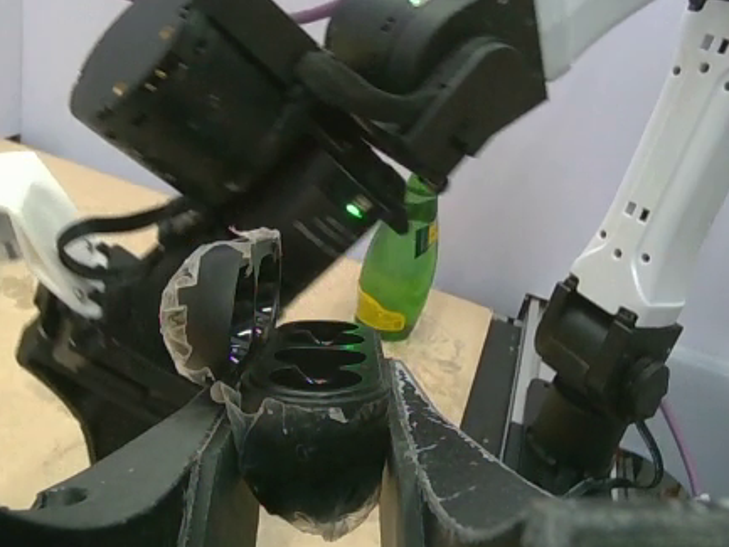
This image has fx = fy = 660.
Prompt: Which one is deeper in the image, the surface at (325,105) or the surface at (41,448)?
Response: The surface at (41,448) is further away.

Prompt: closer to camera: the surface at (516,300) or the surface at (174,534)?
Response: That's the surface at (174,534).

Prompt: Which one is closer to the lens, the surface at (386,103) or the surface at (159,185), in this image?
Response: Pretty sure it's the surface at (386,103).

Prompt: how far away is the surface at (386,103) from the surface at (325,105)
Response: Around 2.1 centimetres, point to point.

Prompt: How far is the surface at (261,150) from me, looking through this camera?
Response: It's about 21.9 centimetres away.

